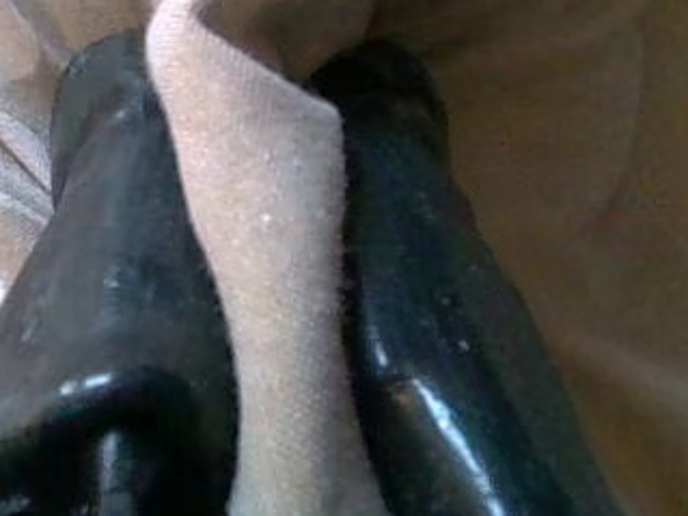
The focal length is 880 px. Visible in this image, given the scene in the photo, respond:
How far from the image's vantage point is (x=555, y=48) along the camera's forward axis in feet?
0.340

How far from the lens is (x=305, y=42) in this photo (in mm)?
66

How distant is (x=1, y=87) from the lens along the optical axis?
0.274 ft

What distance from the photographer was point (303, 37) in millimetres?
66

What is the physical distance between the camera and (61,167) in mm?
66

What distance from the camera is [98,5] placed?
8.5cm

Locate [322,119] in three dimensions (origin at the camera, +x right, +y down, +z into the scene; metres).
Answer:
(-0.002, -0.010, 0.060)

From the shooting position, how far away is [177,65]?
0.058 m

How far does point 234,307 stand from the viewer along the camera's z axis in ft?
0.180

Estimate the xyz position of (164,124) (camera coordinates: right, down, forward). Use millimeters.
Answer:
(-13, -10, 60)

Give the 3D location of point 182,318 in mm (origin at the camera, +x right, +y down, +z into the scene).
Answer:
(-10, 4, 53)

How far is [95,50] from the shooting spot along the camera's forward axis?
2.73 inches
